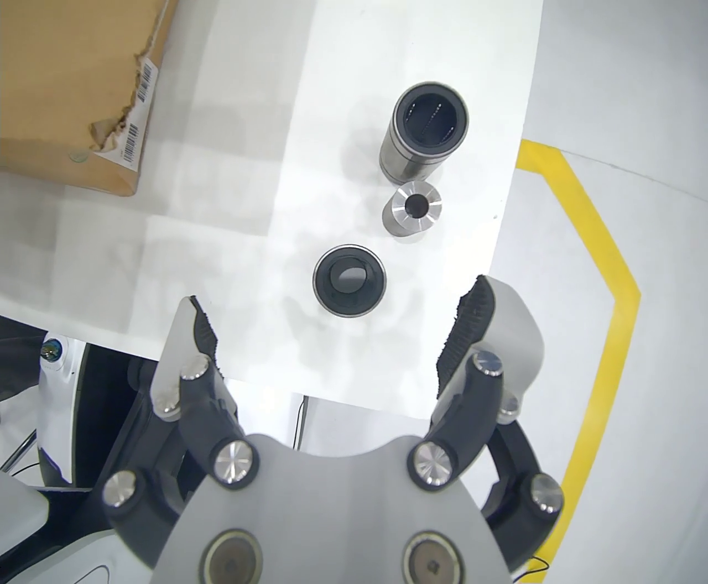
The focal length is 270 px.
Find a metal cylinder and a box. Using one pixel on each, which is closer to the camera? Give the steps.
Metal cylinder: at (428, 124), depth ≈ 20.2 cm
Box: at (79, 66), depth ≈ 9.2 cm
Depths: 9.2 < 20.2
Closer: box
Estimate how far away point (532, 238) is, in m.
0.799
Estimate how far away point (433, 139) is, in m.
0.211
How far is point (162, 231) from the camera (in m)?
0.250
